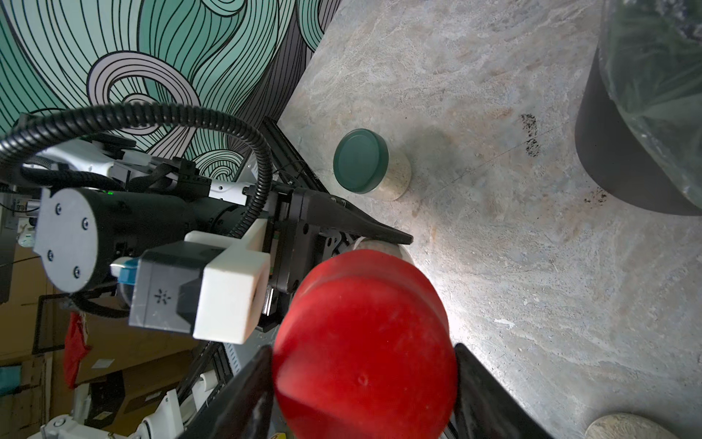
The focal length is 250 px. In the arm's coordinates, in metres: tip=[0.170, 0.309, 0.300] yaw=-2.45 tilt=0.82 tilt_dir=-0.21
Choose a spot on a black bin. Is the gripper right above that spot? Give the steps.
Black bin: at (615, 163)
Spot straight below the gripper: (358, 357)
Offset right in the image: about 0.128 m
Offset up in the image: about 0.112 m
Image right, in the arm's axes = (cos(yaw), sin(yaw)) = (cos(-2.45), sin(-2.45)) = (-0.770, -0.638)
Image up, in the arm's axes = (-sin(yaw), cos(yaw)) = (0.638, -0.770)
Move = offset right * image right + offset up * image up = 0.128 * (-0.770, -0.638) + 0.112 * (0.638, -0.770) = (-0.027, -0.168) m
New position = tip + move = (0.170, 0.309) + (-0.027, -0.168) = (0.143, 0.141) m
Length of the move = sqrt((-0.027)^2 + (-0.168)^2) = 0.170 m
Lined up (within 0.02 m)? 0.170 >= 0.02, so no
